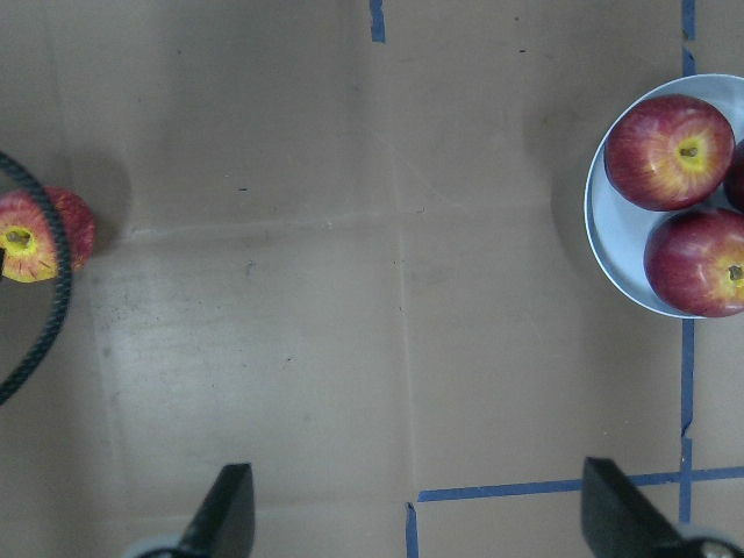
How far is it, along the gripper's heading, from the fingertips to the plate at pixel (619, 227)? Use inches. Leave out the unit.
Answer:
10.6
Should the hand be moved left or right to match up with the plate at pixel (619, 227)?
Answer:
right
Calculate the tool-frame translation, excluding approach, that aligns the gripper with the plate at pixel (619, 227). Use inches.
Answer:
right by 7.0, up by 2.7
